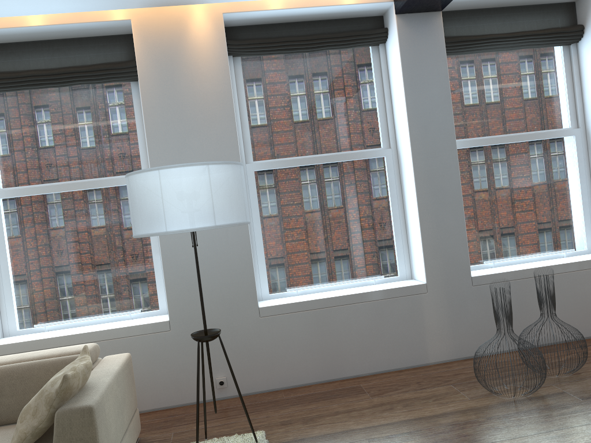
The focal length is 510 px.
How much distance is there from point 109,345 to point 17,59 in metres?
2.38

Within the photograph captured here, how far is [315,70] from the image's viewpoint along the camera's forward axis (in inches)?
176

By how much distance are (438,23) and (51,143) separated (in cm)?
333

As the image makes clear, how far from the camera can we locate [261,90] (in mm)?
4407

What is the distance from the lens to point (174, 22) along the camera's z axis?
3946 mm

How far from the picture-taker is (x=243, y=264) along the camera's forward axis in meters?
4.03

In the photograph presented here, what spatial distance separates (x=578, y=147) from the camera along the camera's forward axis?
4755 millimetres

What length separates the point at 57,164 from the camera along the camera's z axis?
419cm

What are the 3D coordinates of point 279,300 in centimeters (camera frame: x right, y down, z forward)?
(-13, 66, 424)

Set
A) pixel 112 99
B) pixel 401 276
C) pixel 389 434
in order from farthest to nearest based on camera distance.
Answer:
pixel 401 276
pixel 112 99
pixel 389 434

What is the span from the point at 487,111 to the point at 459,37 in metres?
0.71

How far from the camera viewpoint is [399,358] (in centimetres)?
420

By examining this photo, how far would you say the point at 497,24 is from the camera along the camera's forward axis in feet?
15.0

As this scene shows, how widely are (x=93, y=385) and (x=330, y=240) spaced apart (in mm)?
2297

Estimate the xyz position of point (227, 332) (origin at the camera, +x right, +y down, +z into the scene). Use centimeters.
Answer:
(-53, 87, 402)

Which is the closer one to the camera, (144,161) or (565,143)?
(144,161)

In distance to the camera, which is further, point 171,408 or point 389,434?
point 171,408

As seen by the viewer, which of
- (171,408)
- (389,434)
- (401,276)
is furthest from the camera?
(401,276)

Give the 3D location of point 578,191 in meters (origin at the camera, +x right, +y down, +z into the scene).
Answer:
(2.63, -0.28, 4.76)

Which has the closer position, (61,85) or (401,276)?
(61,85)

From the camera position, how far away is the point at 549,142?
15.5 feet

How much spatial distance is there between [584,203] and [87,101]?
452cm

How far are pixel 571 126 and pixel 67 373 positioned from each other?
4.63 m
